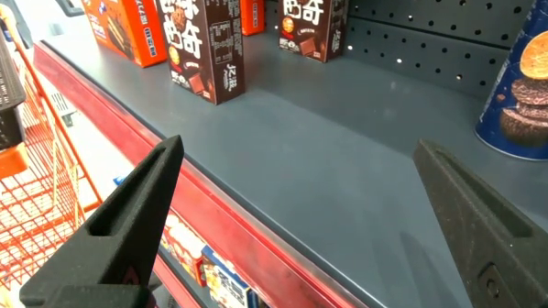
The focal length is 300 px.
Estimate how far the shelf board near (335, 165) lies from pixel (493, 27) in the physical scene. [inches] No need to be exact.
approximately 10 in

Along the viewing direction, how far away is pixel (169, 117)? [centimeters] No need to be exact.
approximately 32 cm

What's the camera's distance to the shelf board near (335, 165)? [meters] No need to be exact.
approximately 0.26 m

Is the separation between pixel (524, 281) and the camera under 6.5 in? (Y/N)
Y

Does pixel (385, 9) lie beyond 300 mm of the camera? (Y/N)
Y

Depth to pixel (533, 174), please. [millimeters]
approximately 255 mm

